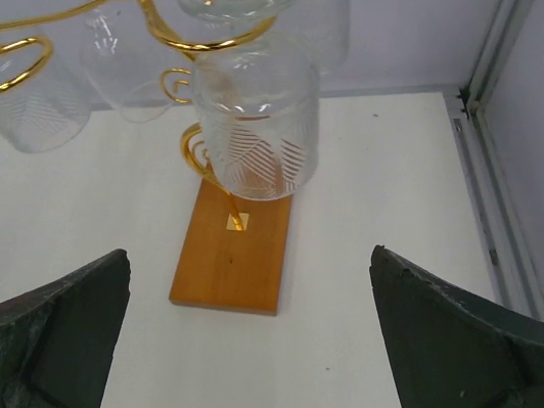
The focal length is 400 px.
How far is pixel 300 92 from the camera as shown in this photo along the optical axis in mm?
194

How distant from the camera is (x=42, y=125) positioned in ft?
0.90

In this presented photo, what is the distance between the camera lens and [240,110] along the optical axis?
0.19 m

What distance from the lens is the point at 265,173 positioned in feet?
0.73

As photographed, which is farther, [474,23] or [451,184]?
[474,23]

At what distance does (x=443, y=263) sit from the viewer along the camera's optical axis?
0.45 meters

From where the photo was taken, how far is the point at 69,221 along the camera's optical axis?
1.763 feet

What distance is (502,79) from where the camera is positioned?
55.5cm

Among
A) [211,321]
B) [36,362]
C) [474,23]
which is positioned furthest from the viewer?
[474,23]

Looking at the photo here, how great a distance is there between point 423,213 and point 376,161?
0.313 feet

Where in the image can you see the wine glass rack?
[226,282]

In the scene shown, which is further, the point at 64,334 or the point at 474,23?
the point at 474,23

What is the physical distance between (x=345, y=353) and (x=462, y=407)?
34.2 centimetres

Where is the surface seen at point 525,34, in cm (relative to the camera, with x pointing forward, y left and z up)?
(49.6, -31.2, 20.9)

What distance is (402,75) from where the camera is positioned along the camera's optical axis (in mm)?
611

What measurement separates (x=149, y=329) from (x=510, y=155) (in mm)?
500

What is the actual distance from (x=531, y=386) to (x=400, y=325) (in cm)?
5.7

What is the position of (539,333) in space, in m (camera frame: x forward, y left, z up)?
(0.076, -0.050, -0.024)
